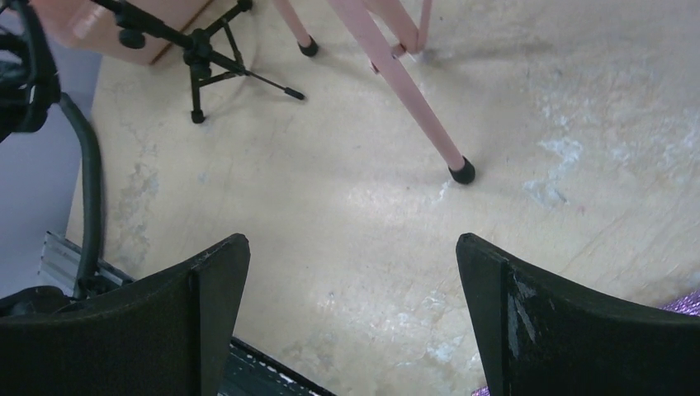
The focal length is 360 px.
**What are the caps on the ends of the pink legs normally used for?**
They are normally used to keep the legs from slipping and to protect the floor from scratches.

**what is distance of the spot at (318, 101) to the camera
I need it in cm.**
The spot at (318, 101) is at a depth of 40.9cm.

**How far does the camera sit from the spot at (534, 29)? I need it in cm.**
The spot at (534, 29) appears at a camera distance of 30.6cm.

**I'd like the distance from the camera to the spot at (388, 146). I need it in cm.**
The spot at (388, 146) is at a depth of 36.3cm.

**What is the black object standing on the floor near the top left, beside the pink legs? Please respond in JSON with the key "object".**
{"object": "mini tripod"}

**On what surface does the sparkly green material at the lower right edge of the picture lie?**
The sparkly material at the lower right edge is purple rather than green, and it lies on the floor.

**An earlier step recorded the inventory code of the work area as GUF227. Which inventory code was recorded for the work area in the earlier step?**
The inventory code recorded for the work area was GUF227.

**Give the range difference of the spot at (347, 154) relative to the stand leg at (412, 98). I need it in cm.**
The range offset of the spot at (347, 154) beyond the stand leg at (412, 98) is 15.5cm.

